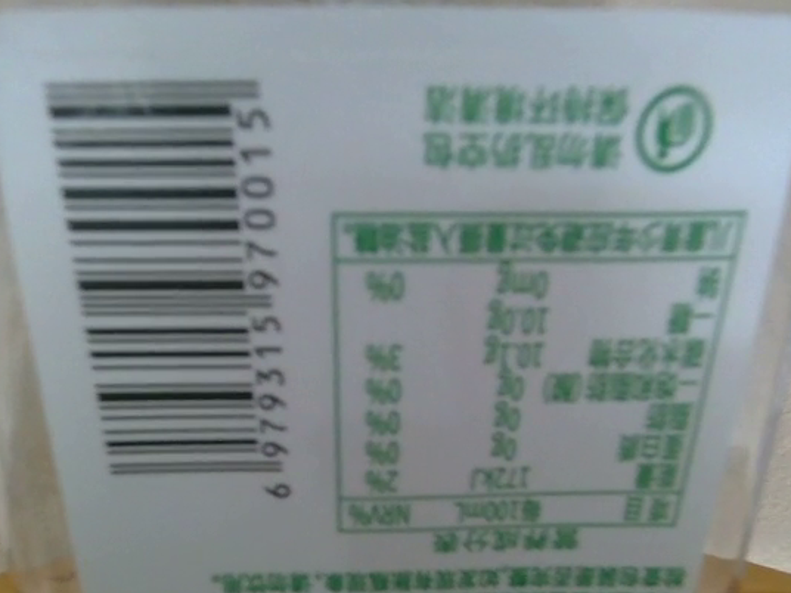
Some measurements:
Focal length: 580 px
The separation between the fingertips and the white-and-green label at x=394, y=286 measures 6 cm.
